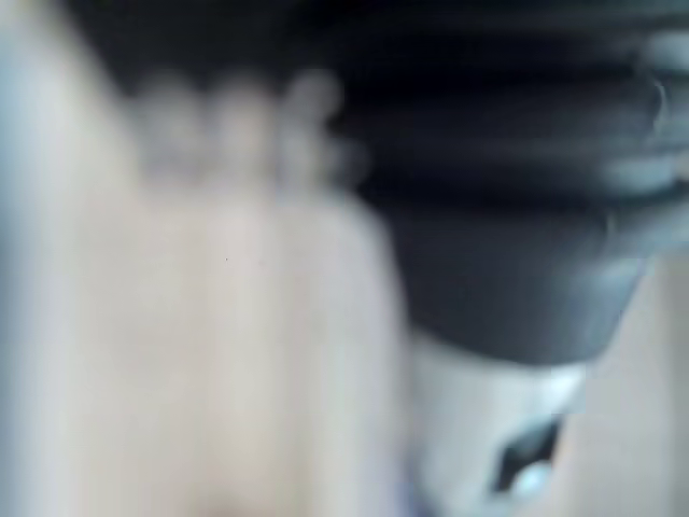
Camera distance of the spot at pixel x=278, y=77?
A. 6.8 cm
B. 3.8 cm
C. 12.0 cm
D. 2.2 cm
C. 12.0 cm
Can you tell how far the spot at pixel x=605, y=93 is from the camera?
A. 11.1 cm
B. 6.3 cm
B. 6.3 cm
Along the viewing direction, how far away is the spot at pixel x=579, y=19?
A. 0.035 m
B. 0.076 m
B. 0.076 m
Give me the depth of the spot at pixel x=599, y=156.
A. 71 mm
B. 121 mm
A. 71 mm
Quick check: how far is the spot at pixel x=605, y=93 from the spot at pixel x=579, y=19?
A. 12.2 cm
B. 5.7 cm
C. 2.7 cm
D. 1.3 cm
C. 2.7 cm
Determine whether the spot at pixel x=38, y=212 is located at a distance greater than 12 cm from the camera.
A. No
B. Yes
B. Yes
